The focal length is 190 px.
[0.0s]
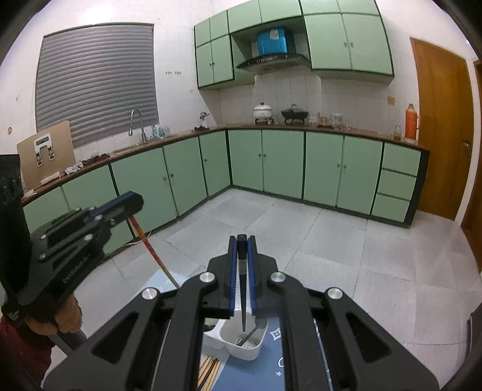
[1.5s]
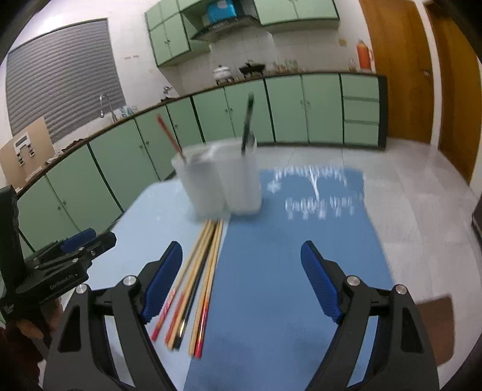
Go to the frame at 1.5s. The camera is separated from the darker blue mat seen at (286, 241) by 0.28 metres.
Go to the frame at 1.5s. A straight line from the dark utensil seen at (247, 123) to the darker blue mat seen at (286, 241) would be 0.18 metres long.
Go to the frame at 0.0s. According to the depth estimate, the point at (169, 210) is 1.66 metres from the camera.
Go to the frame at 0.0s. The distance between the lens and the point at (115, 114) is 1.46 metres.
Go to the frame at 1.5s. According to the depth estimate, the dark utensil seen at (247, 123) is 0.23 metres from the camera.
